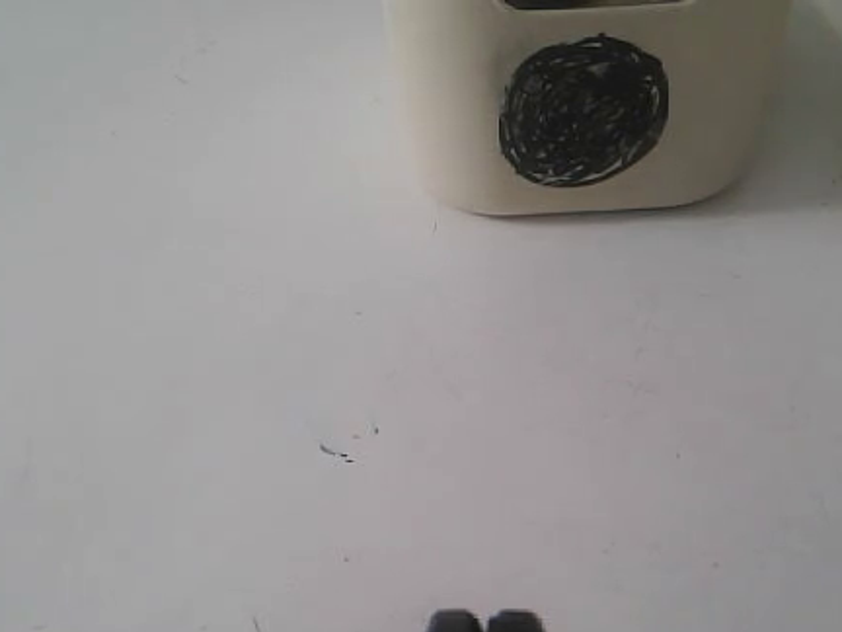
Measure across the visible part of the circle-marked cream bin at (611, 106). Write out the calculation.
True size ~ 14.9 cm
Edge pixels: (406, 107), (763, 107)
Apparent size = 763 - 406 = 357 px
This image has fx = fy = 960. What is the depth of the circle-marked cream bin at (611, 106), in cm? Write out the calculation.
Distance = focal length * true size / apparent size = 960 * 14.9 / 357 = 40.1 cm
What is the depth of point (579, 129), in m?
0.390
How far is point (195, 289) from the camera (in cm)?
39.8
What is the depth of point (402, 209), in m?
0.440
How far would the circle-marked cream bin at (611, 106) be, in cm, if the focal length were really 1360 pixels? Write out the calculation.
Distance = focal length * true size / apparent size = 1360 * 14.9 / 357 = 56.8 cm
